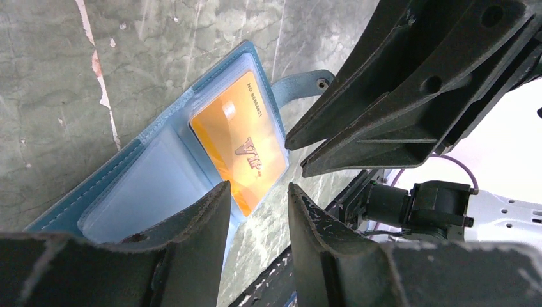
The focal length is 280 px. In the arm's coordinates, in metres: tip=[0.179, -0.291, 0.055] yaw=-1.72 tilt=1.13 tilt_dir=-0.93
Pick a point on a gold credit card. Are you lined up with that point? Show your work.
Gold credit card: at (232, 125)
Going straight down, the gripper lands at: (218, 178)
Gap right in the image ≈ 0.012 m
Gap up in the image ≈ 0.031 m
Image right, in the arm's axes = (cos(yaw), sin(yaw)) = (cos(-1.72), sin(-1.72)) = (-0.149, -0.989)
Image up, in the arm's axes = (-sin(yaw), cos(yaw)) = (0.989, -0.149)
Move = gap right × image right + gap up × image up = 0.012 × (-0.149, -0.989) + 0.031 × (0.989, -0.149) = (0.029, -0.016) m
Goal = tip + move = (0.179, -0.291) + (0.029, -0.016) = (0.208, -0.307) m
Distance to move = √(0.029² + (-0.016)²) = 0.033 m
Lined up (within 0.02 m)? 0.033 ≥ 0.02, so no
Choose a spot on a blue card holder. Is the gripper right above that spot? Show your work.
Blue card holder: at (158, 175)
Going straight down, the gripper lands at: (218, 178)
Gap right in the image ≈ -0.038 m
Gap up in the image ≈ 0.009 m
Image right, in the arm's axes = (cos(yaw), sin(yaw)) = (cos(-1.72), sin(-1.72)) = (-0.149, -0.989)
Image up, in the arm's axes = (-sin(yaw), cos(yaw)) = (0.989, -0.149)
Move = gap right × image right + gap up × image up = -0.038 × (-0.149, -0.989) + 0.009 × (0.989, -0.149) = (0.015, 0.036) m
Goal = tip + move = (0.179, -0.291) + (0.015, 0.036) = (0.194, -0.255) m
Distance to move = √(0.015² + 0.036²) = 0.039 m
Lined up (within 0.02 m)? 0.039 ≥ 0.02, so no
